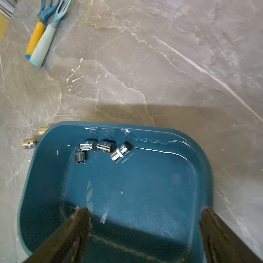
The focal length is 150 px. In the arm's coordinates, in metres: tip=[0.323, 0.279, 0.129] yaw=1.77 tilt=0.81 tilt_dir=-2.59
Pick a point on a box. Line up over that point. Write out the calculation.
Box: at (141, 188)
Going straight down, the gripper lands at: (170, 196)
Error right in the image ≈ -0.041 m
Error up in the image ≈ 0.009 m
Image right, in the arm's axes = (cos(yaw), sin(yaw)) = (cos(1.77), sin(1.77)) = (-0.198, 0.980)
Image up, in the arm's axes = (-sin(yaw), cos(yaw)) = (-0.980, -0.198)
Move = error right * image right + error up * image up = -0.041 * (-0.198, 0.980) + 0.009 * (-0.980, -0.198) = (-0.001, -0.042) m
Target = tip + move = (0.323, 0.279) + (-0.001, -0.042) = (0.322, 0.237) m
Distance to move = sqrt((-0.001)^2 + (-0.042)^2) = 0.042 m
Lined up before moving (within 0.02 m)? 0.042 >= 0.02, so no
